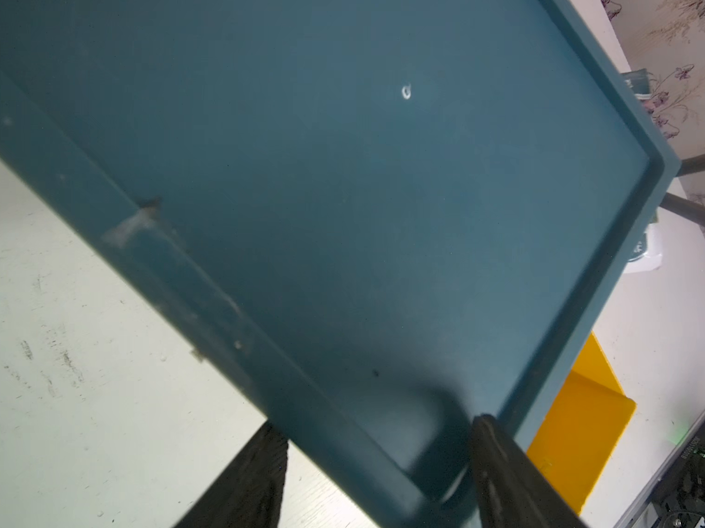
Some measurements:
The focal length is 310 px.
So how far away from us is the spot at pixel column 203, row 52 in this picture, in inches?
3.7 in.
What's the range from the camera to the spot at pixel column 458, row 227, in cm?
11.1 cm.
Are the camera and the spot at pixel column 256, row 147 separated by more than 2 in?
Yes.
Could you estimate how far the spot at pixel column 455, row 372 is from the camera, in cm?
10.2 cm.
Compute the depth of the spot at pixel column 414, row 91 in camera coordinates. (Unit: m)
0.113 m.
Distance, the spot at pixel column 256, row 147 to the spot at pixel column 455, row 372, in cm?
9.2 cm.
